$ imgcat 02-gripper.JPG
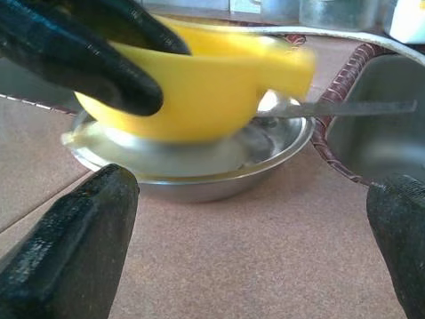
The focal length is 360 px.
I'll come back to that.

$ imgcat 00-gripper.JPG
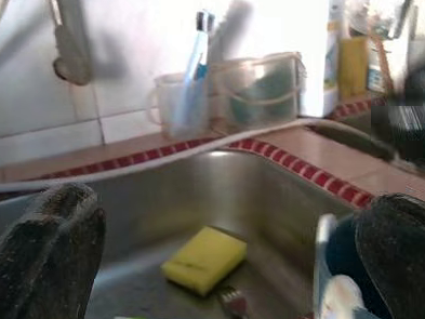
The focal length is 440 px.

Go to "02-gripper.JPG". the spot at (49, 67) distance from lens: 128mm
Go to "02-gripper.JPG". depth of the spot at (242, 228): 183mm
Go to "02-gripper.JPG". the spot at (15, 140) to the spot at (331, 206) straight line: 232mm
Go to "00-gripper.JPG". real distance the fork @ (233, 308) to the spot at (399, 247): 443mm
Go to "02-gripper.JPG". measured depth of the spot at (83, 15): 168mm
